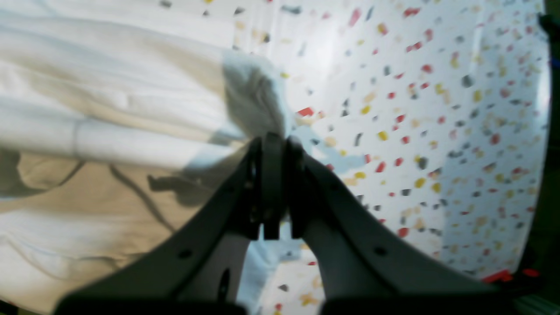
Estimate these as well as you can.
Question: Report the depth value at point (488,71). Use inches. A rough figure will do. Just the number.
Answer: 11

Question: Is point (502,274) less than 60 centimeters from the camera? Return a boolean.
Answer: True

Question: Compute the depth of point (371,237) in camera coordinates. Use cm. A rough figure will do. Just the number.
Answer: 6

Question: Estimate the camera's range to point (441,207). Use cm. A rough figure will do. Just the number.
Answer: 28

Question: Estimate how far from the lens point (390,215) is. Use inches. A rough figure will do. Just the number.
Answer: 10

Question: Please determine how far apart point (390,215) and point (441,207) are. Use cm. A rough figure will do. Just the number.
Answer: 7

